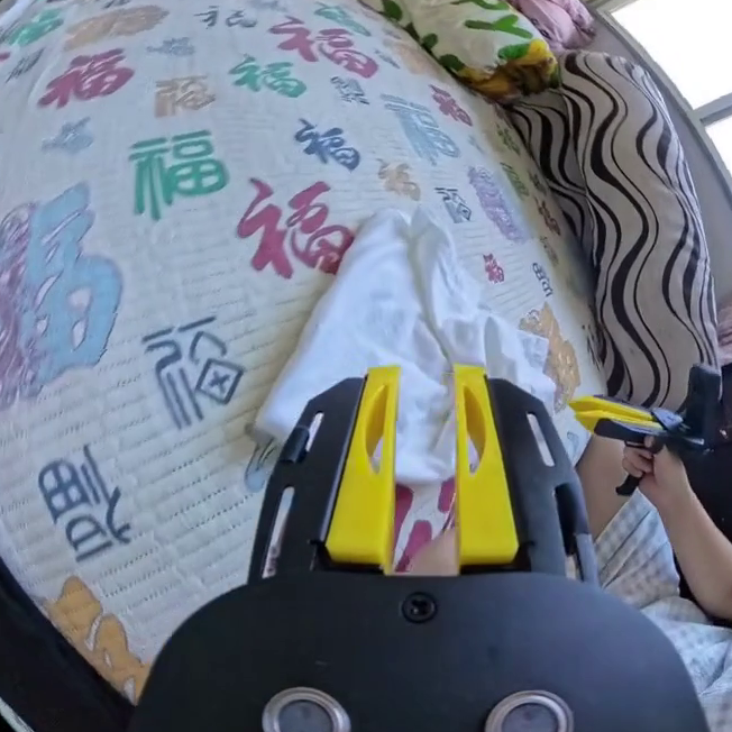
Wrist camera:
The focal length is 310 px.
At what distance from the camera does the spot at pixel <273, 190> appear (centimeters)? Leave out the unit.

34

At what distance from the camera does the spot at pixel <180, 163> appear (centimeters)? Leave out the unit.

29

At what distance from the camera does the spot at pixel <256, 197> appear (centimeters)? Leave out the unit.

33

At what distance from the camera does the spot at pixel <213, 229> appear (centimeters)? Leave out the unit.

30

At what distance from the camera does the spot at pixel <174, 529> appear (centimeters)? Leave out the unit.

23

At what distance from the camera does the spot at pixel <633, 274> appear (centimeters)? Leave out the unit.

59

